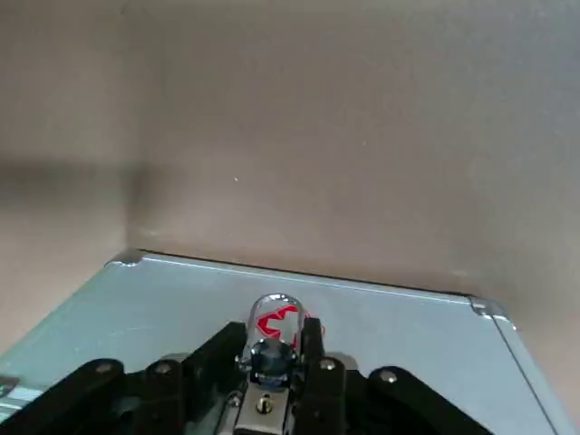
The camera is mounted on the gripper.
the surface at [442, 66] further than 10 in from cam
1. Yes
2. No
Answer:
2. No
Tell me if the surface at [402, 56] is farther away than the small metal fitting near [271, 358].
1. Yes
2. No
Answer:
1. Yes
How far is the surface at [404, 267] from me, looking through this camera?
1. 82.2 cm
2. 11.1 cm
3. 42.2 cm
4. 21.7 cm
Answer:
4. 21.7 cm
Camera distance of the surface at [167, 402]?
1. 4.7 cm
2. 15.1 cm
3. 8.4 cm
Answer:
3. 8.4 cm
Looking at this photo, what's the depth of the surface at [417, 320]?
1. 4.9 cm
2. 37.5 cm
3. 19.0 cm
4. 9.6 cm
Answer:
3. 19.0 cm
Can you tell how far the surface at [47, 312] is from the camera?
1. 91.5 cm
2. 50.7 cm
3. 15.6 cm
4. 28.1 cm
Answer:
4. 28.1 cm
